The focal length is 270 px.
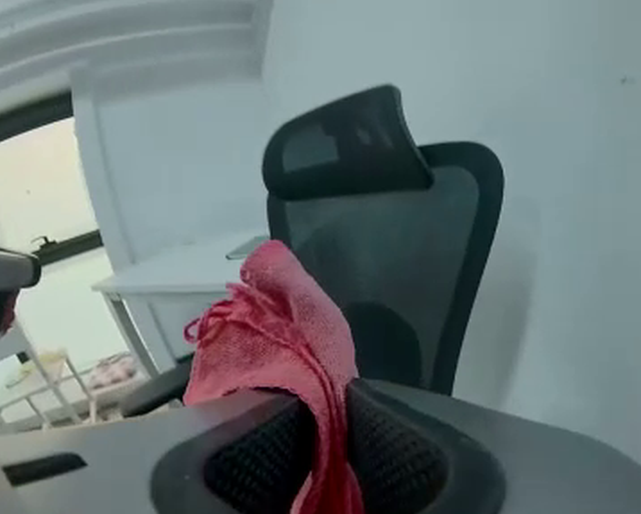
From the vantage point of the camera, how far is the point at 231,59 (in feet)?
4.335

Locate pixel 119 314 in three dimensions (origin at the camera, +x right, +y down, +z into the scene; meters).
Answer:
(-0.800, 0.231, 0.941)

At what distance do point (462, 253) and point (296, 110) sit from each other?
1080 mm

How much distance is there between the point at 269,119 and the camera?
143.1cm

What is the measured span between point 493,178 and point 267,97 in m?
1.431

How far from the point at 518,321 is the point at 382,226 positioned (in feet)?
1.428

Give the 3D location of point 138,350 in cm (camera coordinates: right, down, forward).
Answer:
(-76.3, 39.2, 100.2)

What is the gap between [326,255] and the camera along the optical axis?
0.567m

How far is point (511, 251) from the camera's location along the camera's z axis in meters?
0.530

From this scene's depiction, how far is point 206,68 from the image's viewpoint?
1.271 metres

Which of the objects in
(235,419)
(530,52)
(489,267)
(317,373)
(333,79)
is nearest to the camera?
(235,419)

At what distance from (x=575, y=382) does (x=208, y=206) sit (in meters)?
1.633

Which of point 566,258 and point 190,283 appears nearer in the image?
point 566,258

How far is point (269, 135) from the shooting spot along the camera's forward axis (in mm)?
1491

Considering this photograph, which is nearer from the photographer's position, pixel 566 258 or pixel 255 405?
pixel 255 405

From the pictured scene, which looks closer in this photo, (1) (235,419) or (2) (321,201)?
(1) (235,419)

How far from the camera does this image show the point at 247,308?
0.117m

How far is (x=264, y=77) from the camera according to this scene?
1.358 m

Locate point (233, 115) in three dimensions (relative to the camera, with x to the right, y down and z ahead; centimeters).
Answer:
(-49.8, -79.1, 138.9)

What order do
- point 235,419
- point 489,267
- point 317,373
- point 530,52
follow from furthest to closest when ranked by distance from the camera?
1. point 489,267
2. point 530,52
3. point 317,373
4. point 235,419

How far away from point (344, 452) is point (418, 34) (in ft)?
2.630

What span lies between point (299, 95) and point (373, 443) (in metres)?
1.288

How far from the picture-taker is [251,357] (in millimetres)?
111
